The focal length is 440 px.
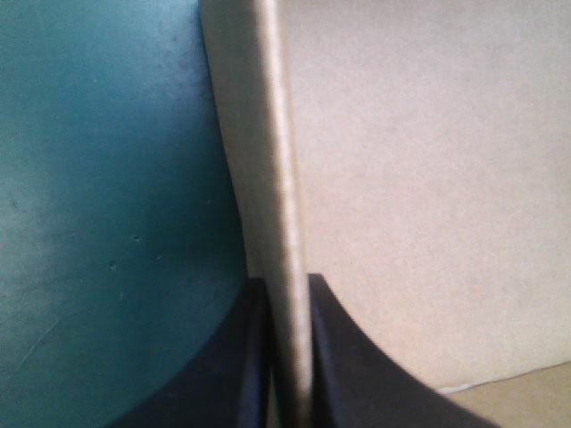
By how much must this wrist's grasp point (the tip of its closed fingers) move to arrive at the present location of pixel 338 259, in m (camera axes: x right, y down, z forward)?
(0.020, -0.005, 0.049)

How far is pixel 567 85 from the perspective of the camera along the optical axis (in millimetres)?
187

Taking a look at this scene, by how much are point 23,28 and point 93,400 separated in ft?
0.44

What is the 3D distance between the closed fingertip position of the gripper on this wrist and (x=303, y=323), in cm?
3.5

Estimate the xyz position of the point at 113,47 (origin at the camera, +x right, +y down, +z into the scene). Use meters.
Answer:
(-0.056, -0.048, 0.148)

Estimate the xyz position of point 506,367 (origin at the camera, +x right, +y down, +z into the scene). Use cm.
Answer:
(9.8, 7.7, 19.5)

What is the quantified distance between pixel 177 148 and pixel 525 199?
0.15m

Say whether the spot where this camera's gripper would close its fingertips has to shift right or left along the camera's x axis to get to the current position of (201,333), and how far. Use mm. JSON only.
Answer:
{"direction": "left", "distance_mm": 33}

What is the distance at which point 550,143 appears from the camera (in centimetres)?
18.9

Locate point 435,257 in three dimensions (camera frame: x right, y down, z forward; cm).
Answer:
(6.3, 2.7, 18.1)

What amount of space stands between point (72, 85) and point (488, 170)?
16.1cm

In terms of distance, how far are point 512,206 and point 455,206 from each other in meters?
0.03

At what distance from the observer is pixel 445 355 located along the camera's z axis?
0.612 feet

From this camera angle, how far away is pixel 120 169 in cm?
15.5

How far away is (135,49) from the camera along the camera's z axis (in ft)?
0.49

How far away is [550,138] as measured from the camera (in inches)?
7.44

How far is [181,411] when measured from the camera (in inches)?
2.45

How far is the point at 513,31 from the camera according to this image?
177mm

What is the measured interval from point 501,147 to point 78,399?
0.633ft

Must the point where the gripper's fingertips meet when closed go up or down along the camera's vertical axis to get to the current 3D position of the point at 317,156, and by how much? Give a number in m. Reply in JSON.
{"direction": "up", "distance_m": 0.045}

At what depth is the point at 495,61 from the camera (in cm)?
17.6

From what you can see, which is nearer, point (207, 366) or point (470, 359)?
point (207, 366)

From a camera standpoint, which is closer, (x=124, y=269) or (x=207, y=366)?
(x=207, y=366)

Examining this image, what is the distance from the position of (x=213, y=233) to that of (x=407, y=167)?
0.260 feet

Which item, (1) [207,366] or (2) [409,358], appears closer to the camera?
(1) [207,366]
